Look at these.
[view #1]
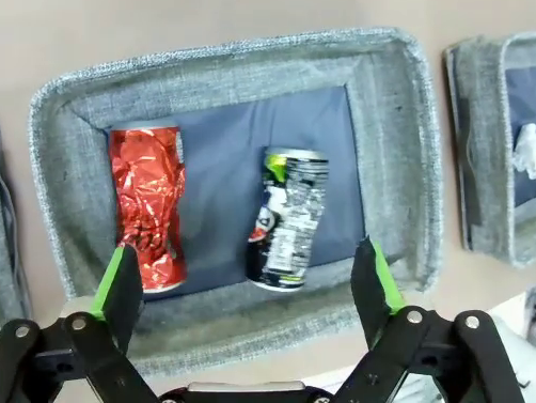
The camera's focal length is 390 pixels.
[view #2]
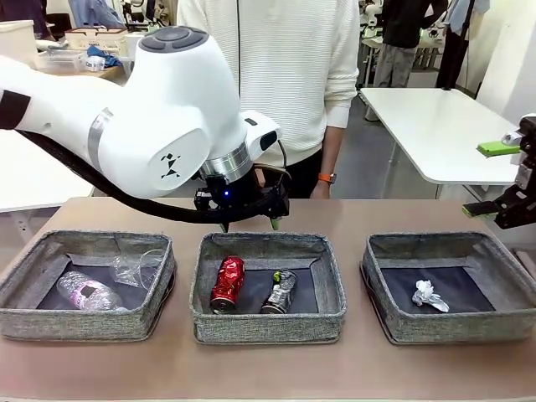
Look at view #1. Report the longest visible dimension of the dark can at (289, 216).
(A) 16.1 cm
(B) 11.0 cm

(B)

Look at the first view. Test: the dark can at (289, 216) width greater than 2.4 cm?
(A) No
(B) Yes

(B)

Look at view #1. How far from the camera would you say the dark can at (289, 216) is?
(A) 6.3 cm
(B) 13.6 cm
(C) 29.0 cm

(C)

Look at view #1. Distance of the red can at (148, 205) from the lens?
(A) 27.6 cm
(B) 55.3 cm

(A)

